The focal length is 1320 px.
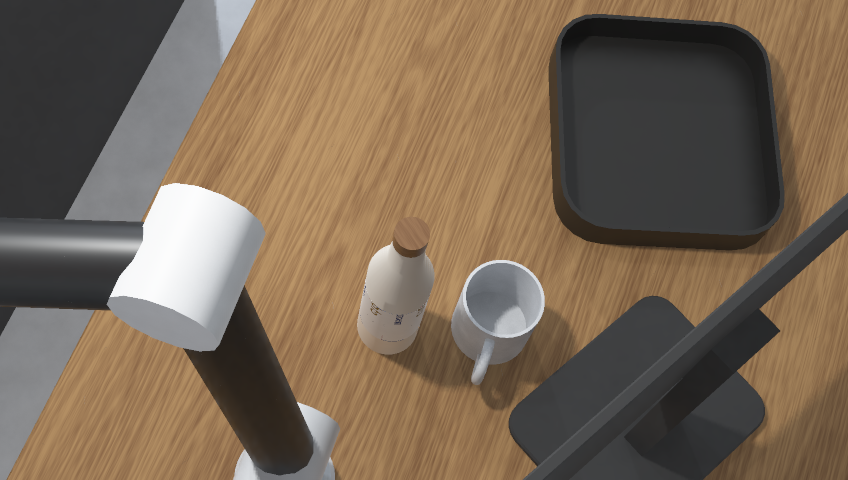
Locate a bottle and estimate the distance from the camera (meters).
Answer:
(397,289), 1.145 meters

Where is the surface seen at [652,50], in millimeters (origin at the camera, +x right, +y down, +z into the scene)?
(253, -209, 1457)

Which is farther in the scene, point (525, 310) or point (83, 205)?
point (83, 205)

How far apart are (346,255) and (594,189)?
27.2cm

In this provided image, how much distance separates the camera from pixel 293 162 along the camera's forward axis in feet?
4.451

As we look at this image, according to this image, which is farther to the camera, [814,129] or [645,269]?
[814,129]

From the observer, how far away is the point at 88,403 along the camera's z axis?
123.5 cm

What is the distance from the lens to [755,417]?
1295 mm

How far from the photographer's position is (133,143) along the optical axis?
7.278 feet

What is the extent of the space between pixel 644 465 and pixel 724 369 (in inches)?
10.35

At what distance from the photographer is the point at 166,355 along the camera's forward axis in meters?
1.262

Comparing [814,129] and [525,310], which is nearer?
[525,310]

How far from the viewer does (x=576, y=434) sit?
0.728 m

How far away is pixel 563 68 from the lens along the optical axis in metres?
1.434

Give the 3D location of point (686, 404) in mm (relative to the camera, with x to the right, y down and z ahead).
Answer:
(223, 140, 1119)

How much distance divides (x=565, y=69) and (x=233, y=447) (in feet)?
1.781

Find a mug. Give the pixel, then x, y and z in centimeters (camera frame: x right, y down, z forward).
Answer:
(499, 311), at (7.5, 7.1, 131.4)

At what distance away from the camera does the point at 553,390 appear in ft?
4.206

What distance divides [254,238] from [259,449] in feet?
0.944
